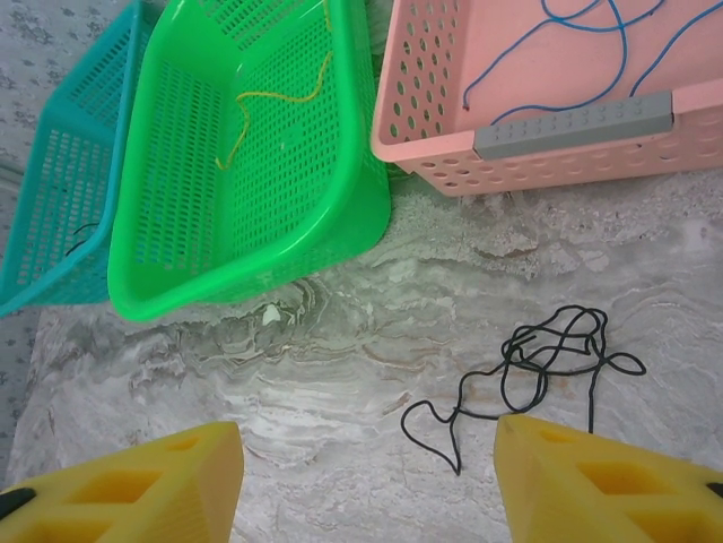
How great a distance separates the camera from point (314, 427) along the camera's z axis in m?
0.323

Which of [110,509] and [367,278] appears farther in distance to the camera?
[367,278]

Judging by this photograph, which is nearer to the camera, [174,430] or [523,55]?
[523,55]

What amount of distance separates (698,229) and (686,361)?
0.219 feet

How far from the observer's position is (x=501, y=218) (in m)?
0.284

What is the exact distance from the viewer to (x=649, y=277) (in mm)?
226

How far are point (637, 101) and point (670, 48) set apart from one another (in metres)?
0.118

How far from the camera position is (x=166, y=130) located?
45.1cm

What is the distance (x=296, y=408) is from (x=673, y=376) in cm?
24.4

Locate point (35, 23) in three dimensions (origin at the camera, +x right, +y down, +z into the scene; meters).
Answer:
(-0.423, -0.321, 0.565)

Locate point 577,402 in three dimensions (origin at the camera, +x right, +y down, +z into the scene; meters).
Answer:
(0.112, 0.068, 0.228)

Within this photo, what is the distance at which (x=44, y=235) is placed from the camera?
22.56 inches

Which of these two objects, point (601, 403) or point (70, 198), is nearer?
point (601, 403)

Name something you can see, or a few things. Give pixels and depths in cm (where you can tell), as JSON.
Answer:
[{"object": "green basket", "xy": [260, 272], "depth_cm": 26.7}, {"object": "pink basket", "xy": [429, 141], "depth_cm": 22.7}, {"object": "yellow-orange cable", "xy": [302, 100]}]

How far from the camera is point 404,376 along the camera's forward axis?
0.958 ft

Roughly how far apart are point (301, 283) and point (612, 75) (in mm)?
265

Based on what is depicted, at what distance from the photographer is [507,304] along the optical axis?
10.44 inches

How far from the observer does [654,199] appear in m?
0.235
